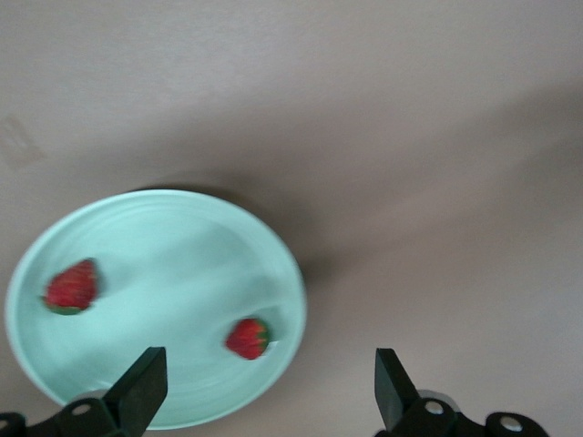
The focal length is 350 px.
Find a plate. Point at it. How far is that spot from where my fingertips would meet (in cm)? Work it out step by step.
Where the fingertips would meet: at (272, 355), depth ≈ 16.4 cm
Plate: at (173, 265), depth ≈ 26.1 cm
Forward = object depth - fingertip depth = 26.1 - 16.4 = 9.7 cm
Right of the fingertips ≈ -7.9 cm
Down from the fingertips ≈ -3.0 cm
Distance = sqrt(forward^2 + right^2 + down^2) = sqrt(9.7^2 + (-7.9)^2 + (-3.0)^2) = 12.9 cm
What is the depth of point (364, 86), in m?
0.255
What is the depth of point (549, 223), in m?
0.332
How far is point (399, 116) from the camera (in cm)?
26.8
